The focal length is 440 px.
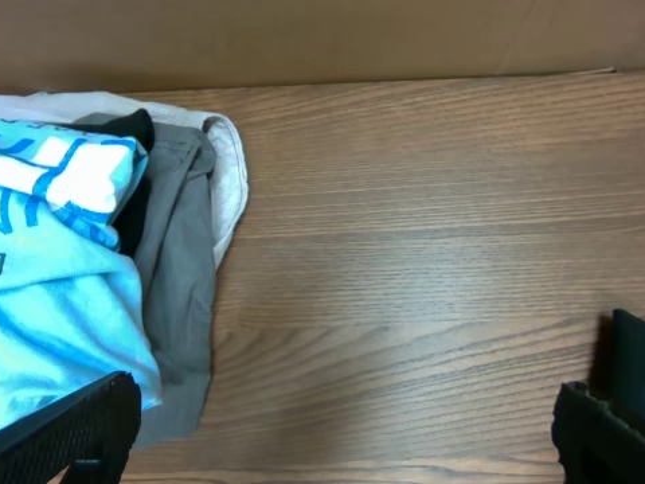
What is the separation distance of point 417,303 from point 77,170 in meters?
0.296

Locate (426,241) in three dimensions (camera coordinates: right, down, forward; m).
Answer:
(0.103, -0.001, 0.425)

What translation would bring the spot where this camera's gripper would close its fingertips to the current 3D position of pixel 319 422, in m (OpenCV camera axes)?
(-0.008, 0.130, 0.302)

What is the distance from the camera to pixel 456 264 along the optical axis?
41.8 cm

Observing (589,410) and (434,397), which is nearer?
(589,410)

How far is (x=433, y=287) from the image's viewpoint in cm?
41.5

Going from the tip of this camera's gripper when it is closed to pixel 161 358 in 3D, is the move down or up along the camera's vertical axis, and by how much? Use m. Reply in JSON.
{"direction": "down", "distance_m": 0.059}

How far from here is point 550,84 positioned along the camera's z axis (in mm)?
451

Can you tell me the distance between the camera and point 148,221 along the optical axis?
1.090ft

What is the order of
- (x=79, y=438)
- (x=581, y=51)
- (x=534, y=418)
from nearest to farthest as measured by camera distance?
(x=79, y=438)
(x=534, y=418)
(x=581, y=51)

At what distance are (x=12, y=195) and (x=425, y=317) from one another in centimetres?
32.8

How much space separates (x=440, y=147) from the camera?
0.444 m

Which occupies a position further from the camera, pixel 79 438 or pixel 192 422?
pixel 192 422

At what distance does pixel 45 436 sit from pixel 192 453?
1.228 feet

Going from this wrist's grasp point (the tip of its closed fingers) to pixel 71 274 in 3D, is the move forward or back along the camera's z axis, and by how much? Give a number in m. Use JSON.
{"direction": "forward", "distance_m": 0.157}

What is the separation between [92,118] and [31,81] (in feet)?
0.435

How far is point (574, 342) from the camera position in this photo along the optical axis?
395 millimetres

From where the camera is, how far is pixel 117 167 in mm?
267

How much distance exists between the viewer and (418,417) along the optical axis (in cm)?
39.2

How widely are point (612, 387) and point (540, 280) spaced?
10.9cm

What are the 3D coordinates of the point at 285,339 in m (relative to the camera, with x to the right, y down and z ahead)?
(-0.034, 0.092, 0.414)

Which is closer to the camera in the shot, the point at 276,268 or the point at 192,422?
the point at 192,422

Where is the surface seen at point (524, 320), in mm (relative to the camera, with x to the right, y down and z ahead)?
(192, 75, 403)

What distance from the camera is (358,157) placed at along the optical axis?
0.447 meters

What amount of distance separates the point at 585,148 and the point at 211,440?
464mm

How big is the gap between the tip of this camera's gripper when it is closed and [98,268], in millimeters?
214

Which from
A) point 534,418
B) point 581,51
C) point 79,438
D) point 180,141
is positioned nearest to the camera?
point 79,438
